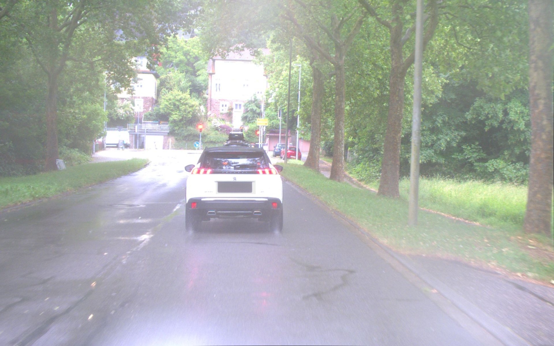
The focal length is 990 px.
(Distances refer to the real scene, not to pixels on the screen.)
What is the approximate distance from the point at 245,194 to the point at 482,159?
55.8 m

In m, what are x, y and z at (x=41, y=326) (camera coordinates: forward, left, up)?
(8.37, 1.98, -1.32)

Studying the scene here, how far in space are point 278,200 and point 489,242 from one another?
11.9 feet

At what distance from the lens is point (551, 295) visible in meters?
11.5

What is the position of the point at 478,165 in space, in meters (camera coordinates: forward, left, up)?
(70.67, -14.53, 0.25)

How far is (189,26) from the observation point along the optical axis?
4981 centimetres

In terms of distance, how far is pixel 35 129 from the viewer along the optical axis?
59.2 meters

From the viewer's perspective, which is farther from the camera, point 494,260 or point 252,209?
point 252,209

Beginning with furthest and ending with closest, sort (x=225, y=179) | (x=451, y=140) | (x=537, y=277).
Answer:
(x=451, y=140)
(x=225, y=179)
(x=537, y=277)

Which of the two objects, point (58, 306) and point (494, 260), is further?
point (494, 260)

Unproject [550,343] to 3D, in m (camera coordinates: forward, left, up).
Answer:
(7.98, -2.23, -1.40)

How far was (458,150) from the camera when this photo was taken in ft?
228

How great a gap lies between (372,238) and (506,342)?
29.9ft

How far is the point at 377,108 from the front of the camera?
64.3 metres

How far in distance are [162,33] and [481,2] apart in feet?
85.5

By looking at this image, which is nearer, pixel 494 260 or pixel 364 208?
pixel 494 260

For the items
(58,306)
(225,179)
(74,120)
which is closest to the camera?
(58,306)

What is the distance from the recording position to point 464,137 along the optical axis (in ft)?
219

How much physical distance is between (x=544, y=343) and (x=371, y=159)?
2697 inches

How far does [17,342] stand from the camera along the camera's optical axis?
761cm

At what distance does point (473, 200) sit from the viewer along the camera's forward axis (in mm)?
46058

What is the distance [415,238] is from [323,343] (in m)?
7.79

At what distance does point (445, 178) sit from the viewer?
6179 centimetres
